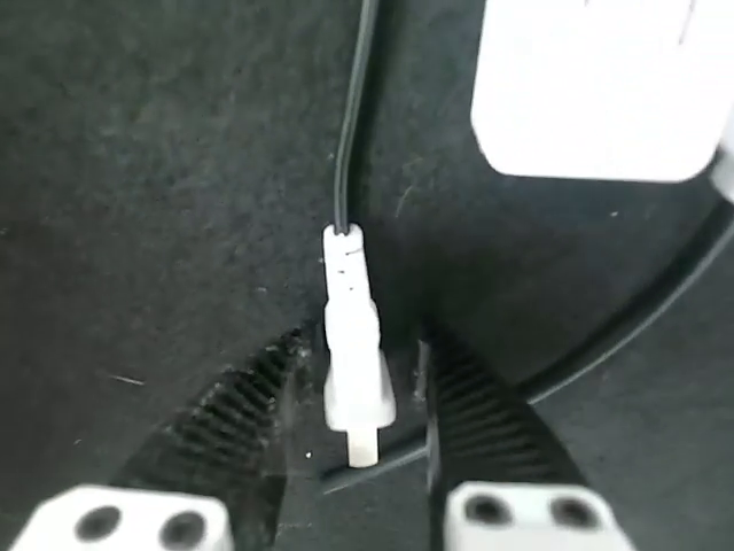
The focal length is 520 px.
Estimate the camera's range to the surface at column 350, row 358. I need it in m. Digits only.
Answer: 0.103
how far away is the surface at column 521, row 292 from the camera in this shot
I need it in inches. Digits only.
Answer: 4.3
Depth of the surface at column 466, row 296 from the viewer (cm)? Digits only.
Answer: 11.1
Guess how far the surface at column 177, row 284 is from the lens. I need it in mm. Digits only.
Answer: 112
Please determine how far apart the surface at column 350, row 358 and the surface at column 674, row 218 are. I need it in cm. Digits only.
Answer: 6.7
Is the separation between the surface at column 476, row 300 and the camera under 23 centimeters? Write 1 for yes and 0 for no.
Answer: 1
